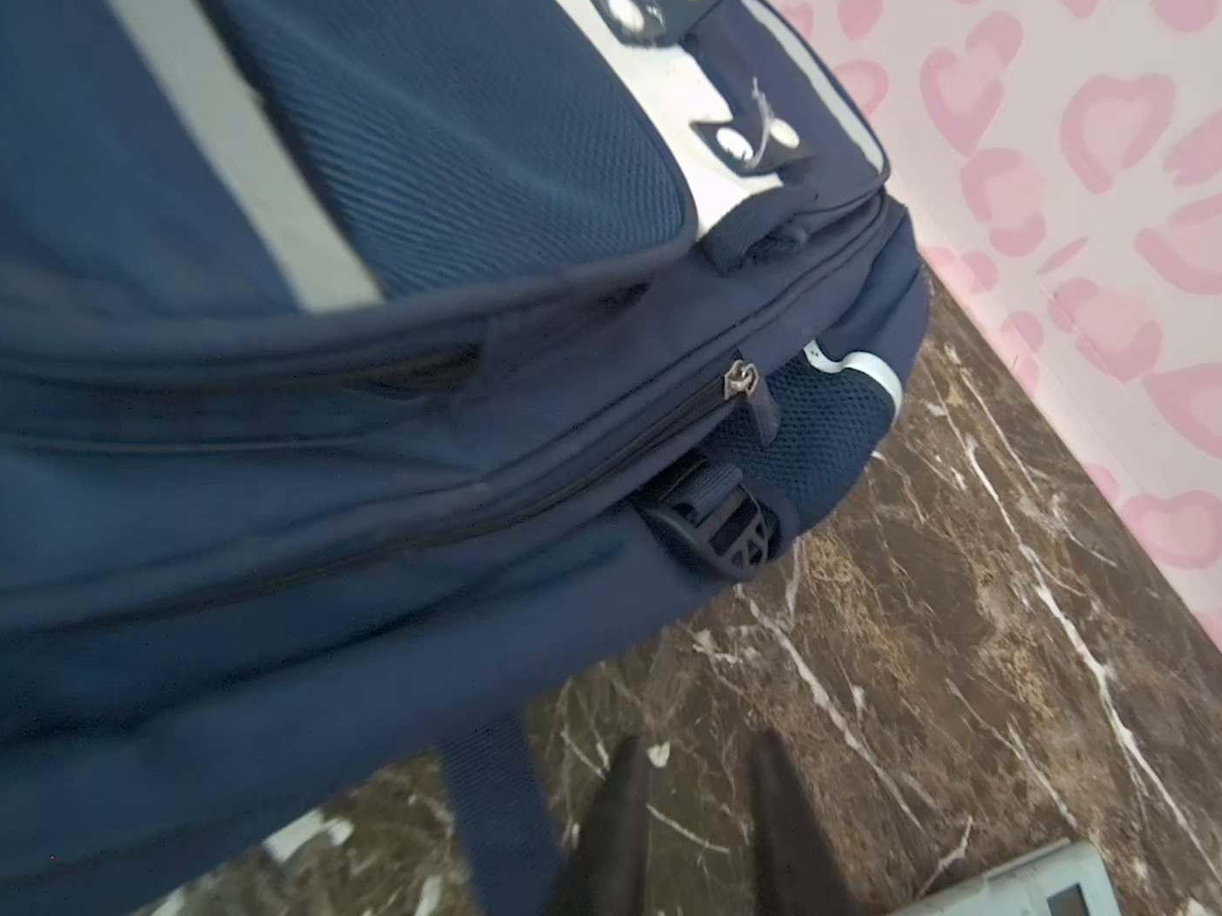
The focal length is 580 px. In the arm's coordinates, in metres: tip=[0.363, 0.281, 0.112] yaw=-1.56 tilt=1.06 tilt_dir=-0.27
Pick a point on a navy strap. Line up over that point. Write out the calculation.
Navy strap: pixel (490, 777)
Going straight down, the gripper lands at: (532, 744)
Error right in the picture ≈ -0.011 m
Error up in the picture ≈ -0.008 m
Picture right, in the arm's axes = (cos(yaw), sin(yaw)) = (cos(-1.56), sin(-1.56)) = (0.011, -1.000)
Picture up, in the arm's axes = (-sin(yaw), cos(yaw)) = (1.000, 0.011)
Move = error right · picture right + error up · picture up = -0.011 · (0.011, -1.000) + (-0.008) · (1.000, 0.011) = (-0.008, 0.011) m
New position = tip + move = (0.363, 0.281) + (-0.008, 0.011) = (0.355, 0.292) m
Distance to move = √((-0.008)² + 0.011²) = 0.014 m
Lined up before moving (within 0.02 m)? 0.014 < 0.02, so yes
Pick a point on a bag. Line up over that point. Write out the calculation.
Bag: pixel (398, 290)
Going straight down, the gripper lands at: (532, 744)
Error right in the picture ≈ -0.055 m
Error up in the picture ≈ 0.053 m
Picture right, in the arm's axes = (cos(yaw), sin(yaw)) = (cos(-1.56), sin(-1.56)) = (0.011, -1.000)
Picture up, in the arm's axes = (-sin(yaw), cos(yaw)) = (1.000, 0.011)
Move = error right · picture right + error up · picture up = -0.055 · (0.011, -1.000) + 0.053 · (1.000, 0.011) = (0.052, 0.056) m
New position = tip + move = (0.363, 0.281) + (0.052, 0.056) = (0.415, 0.337) m
Distance to move = √(0.052² + 0.056²) = 0.076 m
Lined up before moving (within 0.02 m)? 0.076 ≥ 0.02, so no
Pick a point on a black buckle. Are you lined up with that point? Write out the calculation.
Black buckle: pixel (715, 538)
Going straight down, the gripper lands at: (532, 744)
Error right in the picture ≈ 0.023 m
Error up in the picture ≈ 0.042 m
Picture right, in the arm's axes = (cos(yaw), sin(yaw)) = (cos(-1.56), sin(-1.56)) = (0.011, -1.000)
Picture up, in the arm's axes = (-sin(yaw), cos(yaw)) = (1.000, 0.011)
Move = error right · picture right + error up · picture up = 0.023 · (0.011, -1.000) + 0.042 · (1.000, 0.011) = (0.042, -0.023) m
New position = tip + move = (0.363, 0.281) + (0.042, -0.023) = (0.405, 0.258) m
Distance to move = √(0.042² + (-0.023)²) = 0.048 m
Lined up (within 0.02 m)? 0.048 ≥ 0.02, so no
